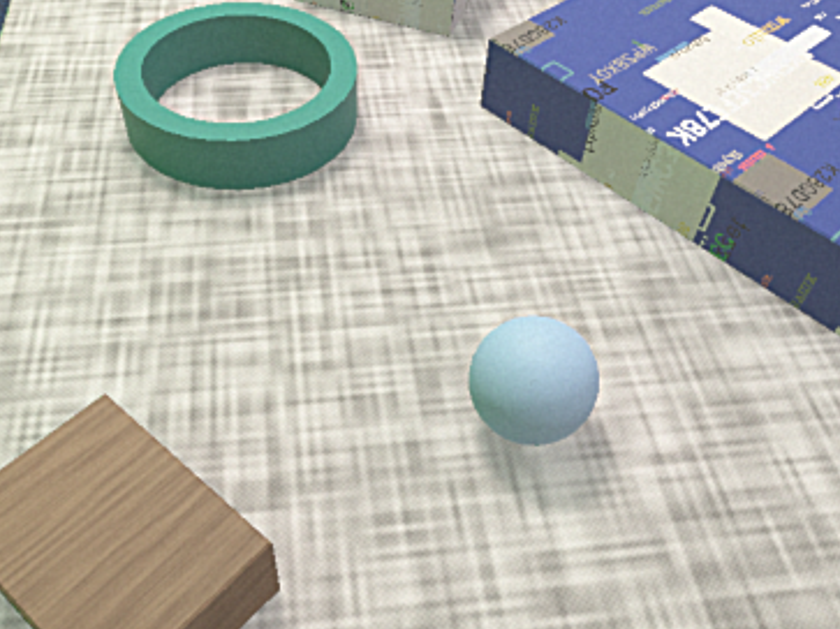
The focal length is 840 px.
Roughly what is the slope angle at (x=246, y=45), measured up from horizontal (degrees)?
90 degrees
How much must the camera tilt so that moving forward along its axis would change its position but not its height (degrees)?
49 degrees
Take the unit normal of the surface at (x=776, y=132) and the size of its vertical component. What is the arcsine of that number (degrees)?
90 degrees
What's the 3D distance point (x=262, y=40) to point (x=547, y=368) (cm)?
22 centimetres
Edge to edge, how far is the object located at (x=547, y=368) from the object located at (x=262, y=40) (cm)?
12 centimetres
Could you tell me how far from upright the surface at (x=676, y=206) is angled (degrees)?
0 degrees
